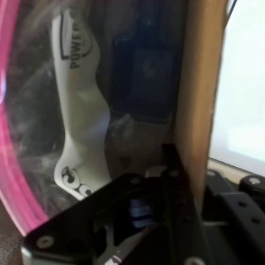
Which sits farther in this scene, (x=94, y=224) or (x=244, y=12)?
(x=244, y=12)

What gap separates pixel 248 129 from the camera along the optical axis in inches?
18.01

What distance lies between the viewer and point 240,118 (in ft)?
1.484

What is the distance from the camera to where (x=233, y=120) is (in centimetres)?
45.6

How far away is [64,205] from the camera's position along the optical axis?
0.170 meters

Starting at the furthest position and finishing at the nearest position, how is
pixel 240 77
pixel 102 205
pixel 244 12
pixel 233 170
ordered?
1. pixel 233 170
2. pixel 240 77
3. pixel 244 12
4. pixel 102 205

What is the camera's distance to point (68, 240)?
0.085m

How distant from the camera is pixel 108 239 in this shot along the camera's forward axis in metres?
0.105

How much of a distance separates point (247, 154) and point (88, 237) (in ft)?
1.467

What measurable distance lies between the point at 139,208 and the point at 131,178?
0.046ft

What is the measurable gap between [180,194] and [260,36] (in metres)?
0.370

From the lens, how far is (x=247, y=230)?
84mm

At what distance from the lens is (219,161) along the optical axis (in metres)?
0.501

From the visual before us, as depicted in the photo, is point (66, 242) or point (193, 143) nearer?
point (66, 242)

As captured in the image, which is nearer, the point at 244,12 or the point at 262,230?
the point at 262,230

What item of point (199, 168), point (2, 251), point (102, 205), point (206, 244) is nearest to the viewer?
point (206, 244)

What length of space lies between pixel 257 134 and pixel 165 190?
15.77 inches

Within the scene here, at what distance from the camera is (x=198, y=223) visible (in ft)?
0.286

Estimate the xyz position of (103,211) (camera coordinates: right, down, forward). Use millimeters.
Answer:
(-11, 29, 98)

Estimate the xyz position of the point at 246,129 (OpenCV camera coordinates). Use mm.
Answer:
(191, -5, 458)

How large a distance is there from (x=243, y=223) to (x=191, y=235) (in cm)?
2.0

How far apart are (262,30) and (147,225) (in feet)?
1.215

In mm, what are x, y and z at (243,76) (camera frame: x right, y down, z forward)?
(171, -87, 422)
